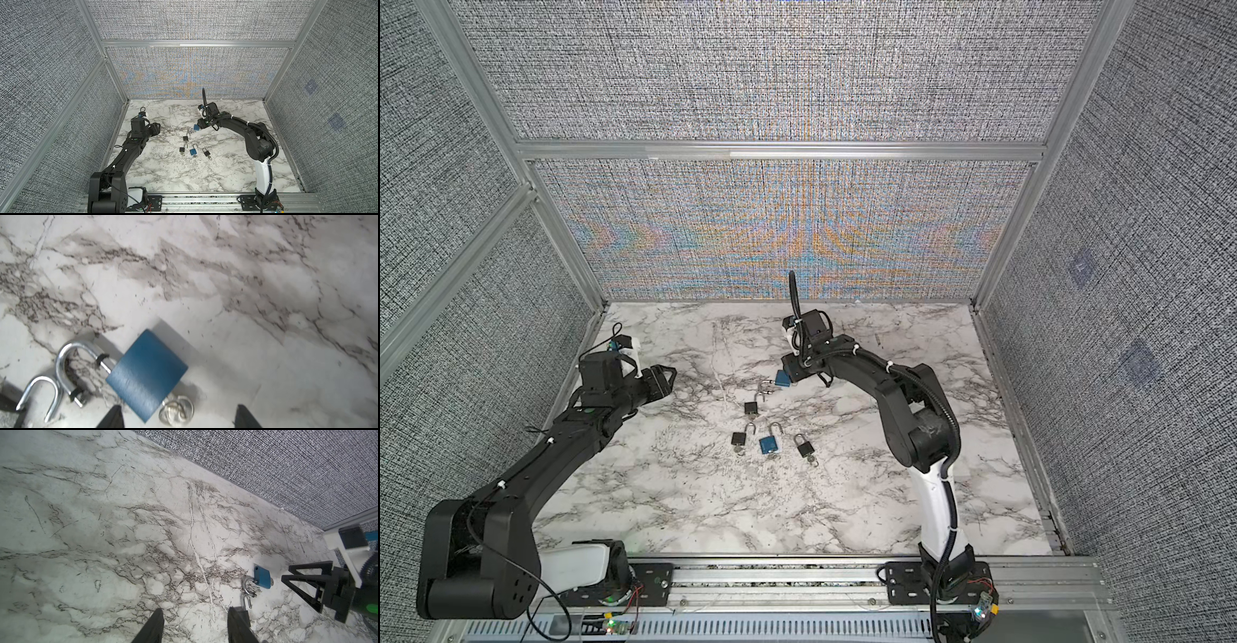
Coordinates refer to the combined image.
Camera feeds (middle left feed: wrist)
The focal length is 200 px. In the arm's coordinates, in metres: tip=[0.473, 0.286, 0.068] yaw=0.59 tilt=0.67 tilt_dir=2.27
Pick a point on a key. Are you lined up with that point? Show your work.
Key: pixel (177, 412)
Where the gripper would land if it went straight down: (185, 392)
Offset right in the picture ≈ -0.005 m
Offset up in the picture ≈ -0.012 m
Picture right, in the arm's axes = (cos(yaw), sin(yaw)) = (cos(0.59), sin(0.59)) = (0.831, 0.556)
Picture up, in the arm's axes = (-sin(yaw), cos(yaw)) = (-0.556, 0.831)
Move = offset right * picture right + offset up * picture up = -0.005 * (0.831, 0.556) + (-0.012) * (-0.556, 0.831) = (0.003, -0.013) m
Target = tip + move = (0.473, 0.286) + (0.003, -0.013) = (0.476, 0.273) m
Length of the move = sqrt(0.003^2 + (-0.013)^2) = 0.013 m
Lined up (within 0.02 m)? 0.013 < 0.02, so yes
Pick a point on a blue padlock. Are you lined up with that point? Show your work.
Blue padlock: pixel (147, 374)
Where the gripper would land if it went straight down: (185, 392)
Offset right in the picture ≈ -0.024 m
Offset up in the picture ≈ 0.013 m
Picture right, in the arm's axes = (cos(yaw), sin(yaw)) = (cos(0.59), sin(0.59)) = (0.831, 0.556)
Picture up, in the arm's axes = (-sin(yaw), cos(yaw)) = (-0.556, 0.831)
Move = offset right * picture right + offset up * picture up = -0.024 * (0.831, 0.556) + 0.013 * (-0.556, 0.831) = (-0.027, -0.003) m
Target = tip + move = (0.473, 0.286) + (-0.027, -0.003) = (0.446, 0.283) m
Length of the move = sqrt((-0.027)^2 + (-0.003)^2) = 0.027 m
Lined up (within 0.02 m)? 0.027 >= 0.02, so no
